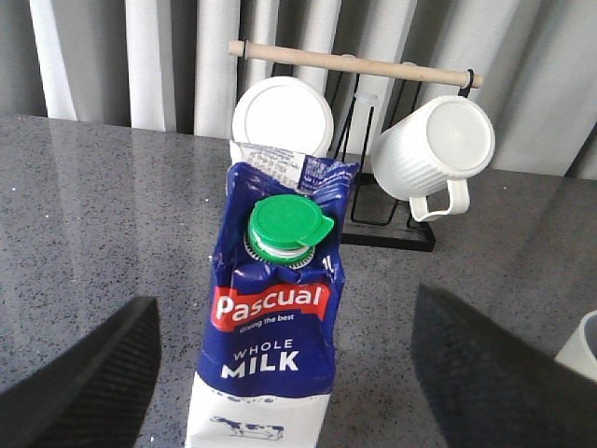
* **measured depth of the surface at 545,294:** 46.4 centimetres
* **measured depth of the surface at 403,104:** 57.2 centimetres
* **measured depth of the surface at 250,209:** 19.7 centimetres
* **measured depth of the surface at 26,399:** 6.8 centimetres
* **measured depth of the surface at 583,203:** 61.9 centimetres
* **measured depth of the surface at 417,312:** 10.9 centimetres
